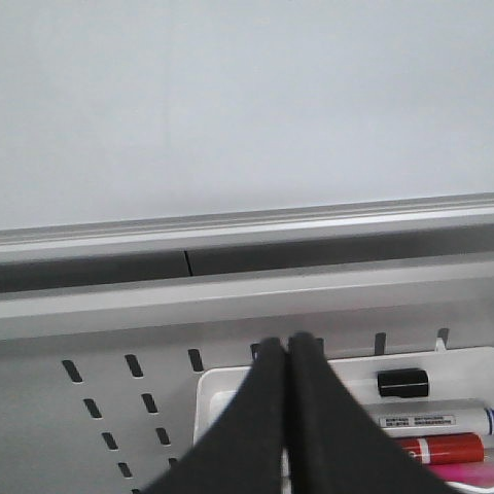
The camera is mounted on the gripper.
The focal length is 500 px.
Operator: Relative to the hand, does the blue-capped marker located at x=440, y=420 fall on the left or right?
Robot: Right.
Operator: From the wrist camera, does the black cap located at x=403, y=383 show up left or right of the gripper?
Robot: Right.
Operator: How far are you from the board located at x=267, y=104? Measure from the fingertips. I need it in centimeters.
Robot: Around 16.1 centimeters.
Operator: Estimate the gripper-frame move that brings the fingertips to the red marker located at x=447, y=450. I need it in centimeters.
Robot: 9.8 centimeters to the right; 16.2 centimeters down; 14.6 centimeters forward.
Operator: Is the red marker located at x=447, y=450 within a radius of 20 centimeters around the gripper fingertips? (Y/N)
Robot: N.
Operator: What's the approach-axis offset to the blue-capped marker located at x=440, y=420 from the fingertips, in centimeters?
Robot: Around 16.1 centimeters.
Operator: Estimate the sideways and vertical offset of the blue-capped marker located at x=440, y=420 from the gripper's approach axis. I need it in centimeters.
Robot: 9.8 centimeters to the right; 15.2 centimeters down.
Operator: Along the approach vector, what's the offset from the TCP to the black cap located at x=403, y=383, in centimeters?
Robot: Around 17.9 centimeters.
